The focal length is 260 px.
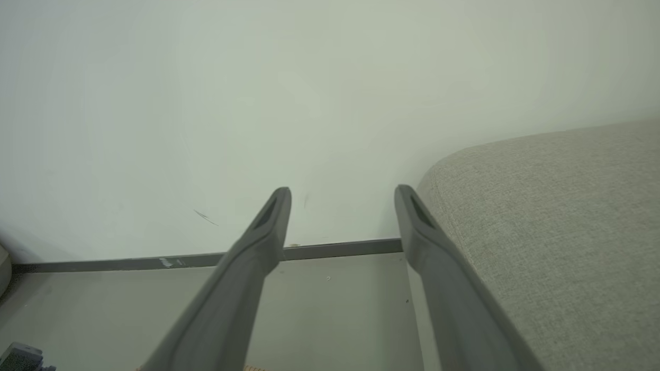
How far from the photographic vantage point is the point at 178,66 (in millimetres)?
417

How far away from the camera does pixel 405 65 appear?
15.32 inches

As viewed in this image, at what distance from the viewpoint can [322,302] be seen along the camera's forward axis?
0.587 m

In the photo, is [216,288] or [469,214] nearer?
[216,288]

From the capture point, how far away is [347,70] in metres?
0.400

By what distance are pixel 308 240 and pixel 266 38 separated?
1.473 ft

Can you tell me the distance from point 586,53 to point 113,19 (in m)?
0.701

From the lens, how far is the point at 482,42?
0.361 metres

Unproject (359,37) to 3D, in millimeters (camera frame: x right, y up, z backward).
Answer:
(43, 213, -372)

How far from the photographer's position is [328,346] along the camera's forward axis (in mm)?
509

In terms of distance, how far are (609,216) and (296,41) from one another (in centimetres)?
40.3

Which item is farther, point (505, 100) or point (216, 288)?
point (505, 100)

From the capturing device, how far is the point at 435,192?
320 mm

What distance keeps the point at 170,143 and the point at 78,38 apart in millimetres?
214

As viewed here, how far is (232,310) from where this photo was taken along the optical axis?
0.063 metres

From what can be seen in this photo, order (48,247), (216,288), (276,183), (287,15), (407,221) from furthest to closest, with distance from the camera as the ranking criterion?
1. (48,247)
2. (276,183)
3. (287,15)
4. (407,221)
5. (216,288)

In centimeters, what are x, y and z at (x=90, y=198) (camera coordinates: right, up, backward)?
(-58.7, -3.2, -62.3)

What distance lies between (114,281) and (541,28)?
45.06 inches

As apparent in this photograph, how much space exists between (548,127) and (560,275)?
1.184ft

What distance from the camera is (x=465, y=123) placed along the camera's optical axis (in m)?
0.436

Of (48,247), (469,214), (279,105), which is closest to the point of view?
(469,214)

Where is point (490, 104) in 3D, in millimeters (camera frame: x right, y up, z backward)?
(258, 130, -413)

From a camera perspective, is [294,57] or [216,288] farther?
[294,57]
